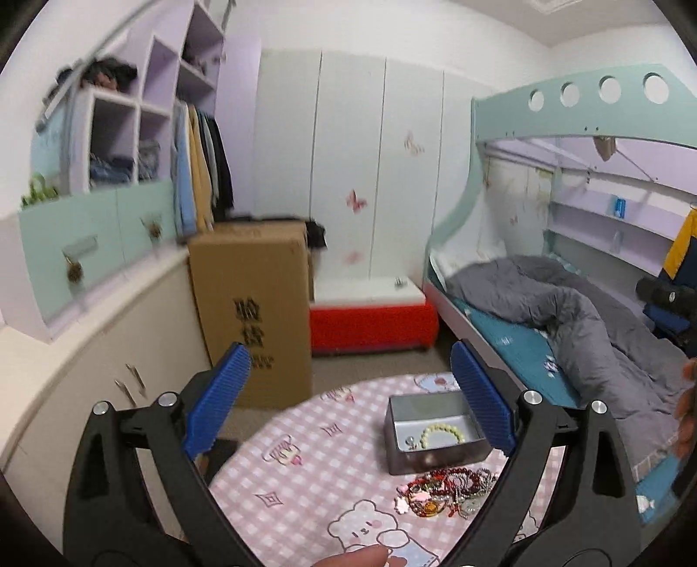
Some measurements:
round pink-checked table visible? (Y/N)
Y
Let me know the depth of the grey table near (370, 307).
I can't see the grey table here.
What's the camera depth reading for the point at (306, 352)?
About 1.07 m.
